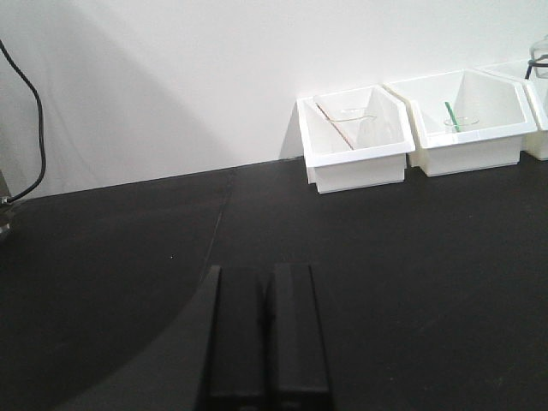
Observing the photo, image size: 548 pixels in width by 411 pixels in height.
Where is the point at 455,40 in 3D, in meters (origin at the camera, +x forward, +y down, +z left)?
(0.750, -0.258, -0.336)

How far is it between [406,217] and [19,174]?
77.1cm

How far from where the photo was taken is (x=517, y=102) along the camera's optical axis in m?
0.591

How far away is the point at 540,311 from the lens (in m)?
0.345

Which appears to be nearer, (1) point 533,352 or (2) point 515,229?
(1) point 533,352

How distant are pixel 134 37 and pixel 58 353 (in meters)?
0.564

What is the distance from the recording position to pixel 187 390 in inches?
2.59

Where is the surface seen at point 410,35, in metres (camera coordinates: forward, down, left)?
(0.750, -0.267, -0.258)

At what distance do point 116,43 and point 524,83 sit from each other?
66.7 centimetres

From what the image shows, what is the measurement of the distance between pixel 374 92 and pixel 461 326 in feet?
1.645

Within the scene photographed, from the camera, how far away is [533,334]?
0.325 meters

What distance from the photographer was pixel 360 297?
1.321 ft

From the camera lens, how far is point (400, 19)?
0.741 m

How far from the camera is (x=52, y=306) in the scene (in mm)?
490

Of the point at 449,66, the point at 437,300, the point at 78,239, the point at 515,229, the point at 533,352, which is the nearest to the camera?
the point at 533,352

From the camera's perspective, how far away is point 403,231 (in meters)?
0.500

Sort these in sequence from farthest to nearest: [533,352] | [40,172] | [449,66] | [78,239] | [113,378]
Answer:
[40,172], [449,66], [78,239], [533,352], [113,378]

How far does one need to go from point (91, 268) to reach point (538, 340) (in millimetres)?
498

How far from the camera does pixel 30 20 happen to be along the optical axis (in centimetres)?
76.3

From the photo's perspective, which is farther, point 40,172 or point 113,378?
point 40,172

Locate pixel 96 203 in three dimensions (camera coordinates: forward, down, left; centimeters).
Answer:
(79.6, 3.1, 31.4)

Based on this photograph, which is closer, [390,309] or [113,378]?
[113,378]
